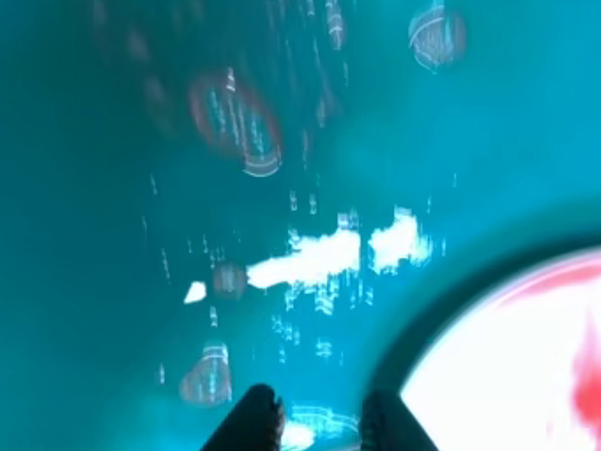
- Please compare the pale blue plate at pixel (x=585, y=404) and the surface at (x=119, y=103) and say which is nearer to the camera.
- The surface at (x=119, y=103)
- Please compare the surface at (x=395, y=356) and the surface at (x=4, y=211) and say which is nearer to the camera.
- The surface at (x=4, y=211)
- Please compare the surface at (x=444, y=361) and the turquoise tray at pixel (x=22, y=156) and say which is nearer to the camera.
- The turquoise tray at pixel (x=22, y=156)
